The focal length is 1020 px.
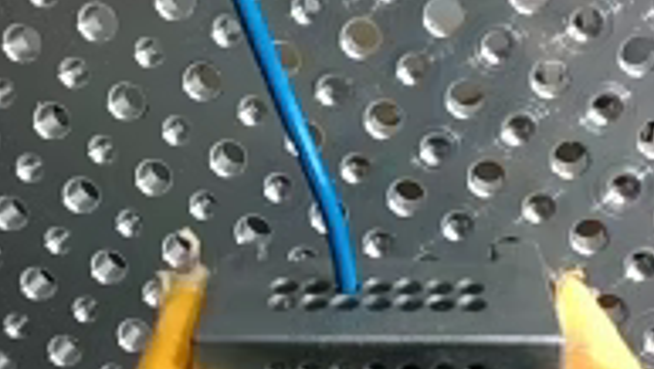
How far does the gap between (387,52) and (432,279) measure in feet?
0.401

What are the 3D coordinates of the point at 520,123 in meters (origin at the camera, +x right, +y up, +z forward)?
(0.046, 0.014, 0.240)

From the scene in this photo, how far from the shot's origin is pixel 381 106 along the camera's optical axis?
9.61 inches

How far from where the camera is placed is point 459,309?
11.6 cm

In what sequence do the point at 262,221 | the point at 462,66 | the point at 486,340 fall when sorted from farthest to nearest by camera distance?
the point at 262,221 → the point at 462,66 → the point at 486,340

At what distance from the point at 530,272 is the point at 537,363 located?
14 millimetres

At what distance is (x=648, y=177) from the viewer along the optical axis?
0.236 m

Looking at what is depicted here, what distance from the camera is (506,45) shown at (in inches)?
9.18

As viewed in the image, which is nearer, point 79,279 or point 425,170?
point 425,170

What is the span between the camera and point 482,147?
0.787ft

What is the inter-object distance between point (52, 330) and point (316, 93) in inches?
3.85

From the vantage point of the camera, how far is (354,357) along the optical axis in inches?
4.42

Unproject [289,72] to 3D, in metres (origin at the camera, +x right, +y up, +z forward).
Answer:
(-0.009, 0.027, 0.242)

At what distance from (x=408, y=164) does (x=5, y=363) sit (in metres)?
0.126

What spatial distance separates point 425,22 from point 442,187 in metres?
0.040

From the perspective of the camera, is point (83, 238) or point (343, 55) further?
point (83, 238)

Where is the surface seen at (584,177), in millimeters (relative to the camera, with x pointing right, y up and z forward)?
(61, 2, 239)

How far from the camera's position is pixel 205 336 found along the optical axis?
0.375ft

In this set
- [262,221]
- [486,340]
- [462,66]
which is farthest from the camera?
[262,221]

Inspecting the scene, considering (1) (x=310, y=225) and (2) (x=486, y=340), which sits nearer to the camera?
(2) (x=486, y=340)

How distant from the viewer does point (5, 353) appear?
27.8cm

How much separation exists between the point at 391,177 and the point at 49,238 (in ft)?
0.299

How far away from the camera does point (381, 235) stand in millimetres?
253
